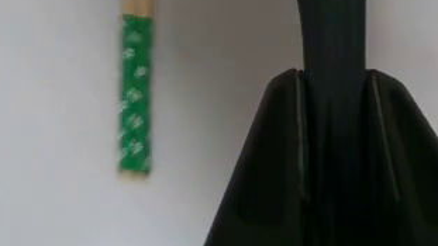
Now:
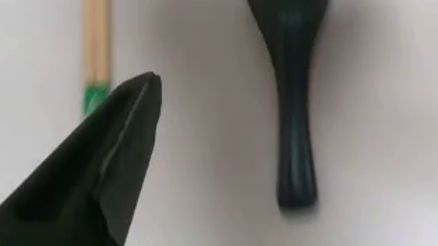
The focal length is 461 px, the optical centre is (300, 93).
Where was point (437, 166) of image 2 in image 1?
out of view
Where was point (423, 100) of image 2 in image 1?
out of view
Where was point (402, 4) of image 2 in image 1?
out of view
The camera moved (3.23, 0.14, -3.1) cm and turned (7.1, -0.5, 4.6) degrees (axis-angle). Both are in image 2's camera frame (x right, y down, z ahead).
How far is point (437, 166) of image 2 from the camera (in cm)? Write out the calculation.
Match in image 1: out of view, so can't triangulate
Depth by eye ≈ 26.4 cm
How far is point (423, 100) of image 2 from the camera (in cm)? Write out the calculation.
Match in image 1: out of view, so can't triangulate
Depth by eye ≈ 26.8 cm
